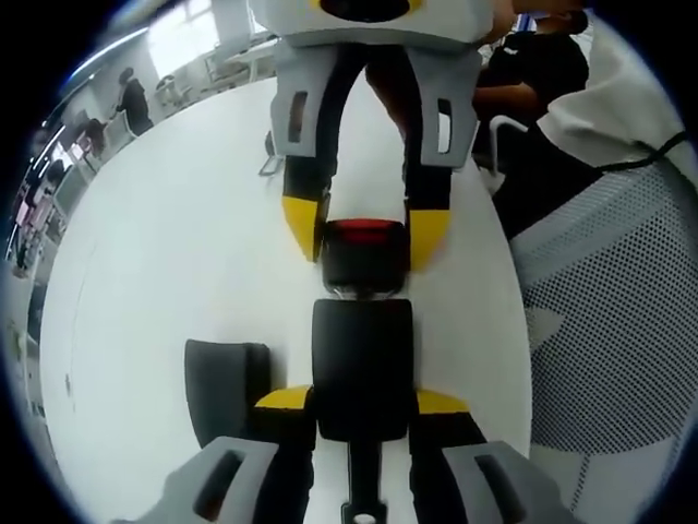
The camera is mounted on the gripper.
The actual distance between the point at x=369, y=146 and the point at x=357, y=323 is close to 18 cm.
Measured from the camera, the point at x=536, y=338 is 13 cm away.
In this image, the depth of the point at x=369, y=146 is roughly 21 cm.
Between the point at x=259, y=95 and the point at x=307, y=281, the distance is 38 cm.
